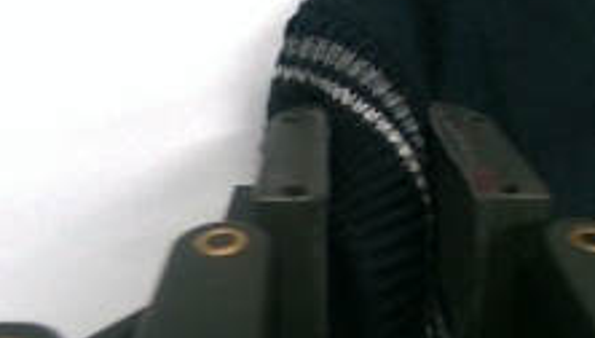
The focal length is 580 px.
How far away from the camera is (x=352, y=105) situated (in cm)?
11.0

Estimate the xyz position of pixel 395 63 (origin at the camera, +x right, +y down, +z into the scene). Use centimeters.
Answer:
(2.0, -2.1, 11.5)

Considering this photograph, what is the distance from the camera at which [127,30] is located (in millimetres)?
143

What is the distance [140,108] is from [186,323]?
8.3 centimetres

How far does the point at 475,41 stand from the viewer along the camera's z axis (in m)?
0.143

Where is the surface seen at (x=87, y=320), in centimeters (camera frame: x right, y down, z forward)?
(-4.3, 3.1, 12.2)

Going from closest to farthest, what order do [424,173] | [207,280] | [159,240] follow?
[207,280] < [424,173] < [159,240]

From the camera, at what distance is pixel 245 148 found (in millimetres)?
137

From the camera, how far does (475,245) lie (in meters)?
0.083

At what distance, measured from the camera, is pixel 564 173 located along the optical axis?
14.2cm

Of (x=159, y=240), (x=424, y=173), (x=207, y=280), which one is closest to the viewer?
(x=207, y=280)

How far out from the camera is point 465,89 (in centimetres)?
13.9

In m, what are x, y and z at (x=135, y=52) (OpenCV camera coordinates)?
(-0.038, -0.027, 0.141)

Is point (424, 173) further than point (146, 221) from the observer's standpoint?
No

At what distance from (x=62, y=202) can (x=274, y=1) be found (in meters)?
0.070

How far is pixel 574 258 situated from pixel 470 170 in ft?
0.075

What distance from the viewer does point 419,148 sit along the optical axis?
0.106 meters

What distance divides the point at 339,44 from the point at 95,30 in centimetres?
6.1

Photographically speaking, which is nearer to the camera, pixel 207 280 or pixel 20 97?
pixel 207 280

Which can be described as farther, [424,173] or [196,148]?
[196,148]

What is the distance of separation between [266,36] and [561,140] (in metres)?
0.079

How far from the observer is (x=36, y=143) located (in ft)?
0.433
